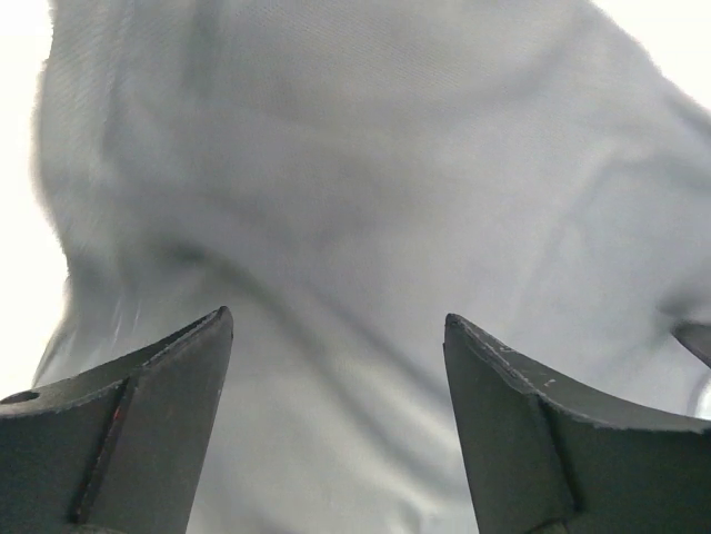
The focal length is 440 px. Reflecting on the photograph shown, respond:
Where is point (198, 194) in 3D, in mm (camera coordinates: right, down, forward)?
(-57, -28, 160)

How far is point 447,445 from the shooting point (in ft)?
0.950

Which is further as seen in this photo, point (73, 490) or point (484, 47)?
point (484, 47)

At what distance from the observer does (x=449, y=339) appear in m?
0.144

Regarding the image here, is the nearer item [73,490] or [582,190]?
[73,490]

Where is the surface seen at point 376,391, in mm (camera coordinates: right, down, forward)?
(12, 67, 240)

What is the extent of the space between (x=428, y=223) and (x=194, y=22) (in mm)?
125

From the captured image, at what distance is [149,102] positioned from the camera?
0.465ft

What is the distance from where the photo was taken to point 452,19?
0.174 metres

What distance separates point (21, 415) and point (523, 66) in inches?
8.50

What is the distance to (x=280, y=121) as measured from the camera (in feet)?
0.531

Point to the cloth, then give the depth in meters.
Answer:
(367,166), 0.184 meters

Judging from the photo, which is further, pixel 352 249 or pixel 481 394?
pixel 352 249

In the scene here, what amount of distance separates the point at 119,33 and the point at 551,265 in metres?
0.240

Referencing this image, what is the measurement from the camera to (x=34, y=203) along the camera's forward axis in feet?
0.457

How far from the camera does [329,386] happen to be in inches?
8.85

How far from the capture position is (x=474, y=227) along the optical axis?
0.730ft

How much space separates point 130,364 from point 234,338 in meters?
0.095
